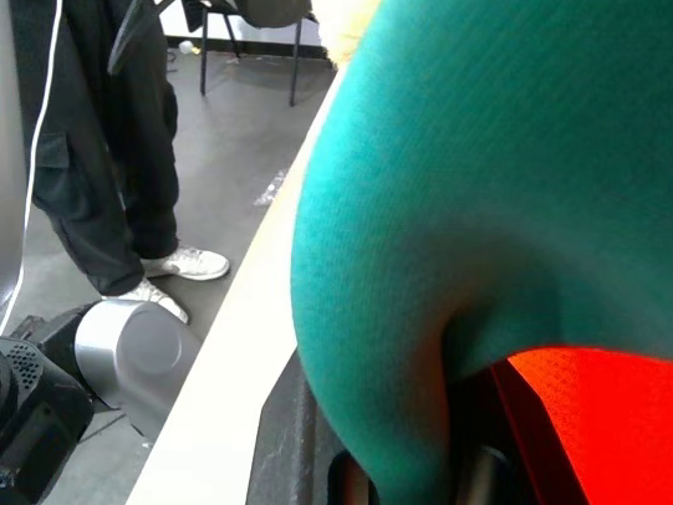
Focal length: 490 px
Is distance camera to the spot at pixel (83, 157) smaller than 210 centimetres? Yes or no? yes
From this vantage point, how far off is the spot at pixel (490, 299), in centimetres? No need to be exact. 6 centimetres
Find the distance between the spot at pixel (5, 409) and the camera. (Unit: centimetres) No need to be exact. 25 centimetres
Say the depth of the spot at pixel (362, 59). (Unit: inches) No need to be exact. 2 inches
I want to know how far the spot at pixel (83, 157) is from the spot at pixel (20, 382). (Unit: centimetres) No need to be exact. 93 centimetres
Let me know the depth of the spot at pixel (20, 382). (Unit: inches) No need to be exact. 10 inches
